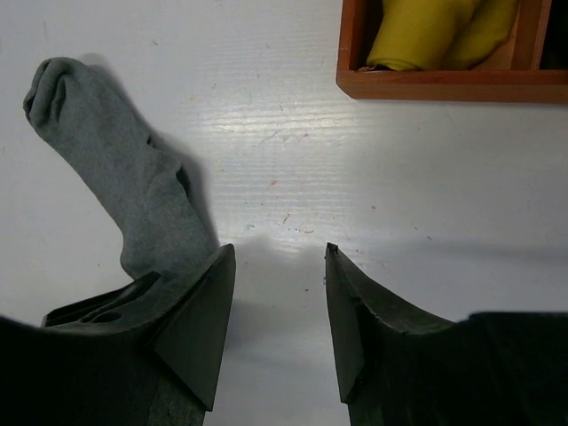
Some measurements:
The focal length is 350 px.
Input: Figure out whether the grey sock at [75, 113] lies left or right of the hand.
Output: Left
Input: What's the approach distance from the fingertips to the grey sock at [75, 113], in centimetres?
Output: 17.0 cm
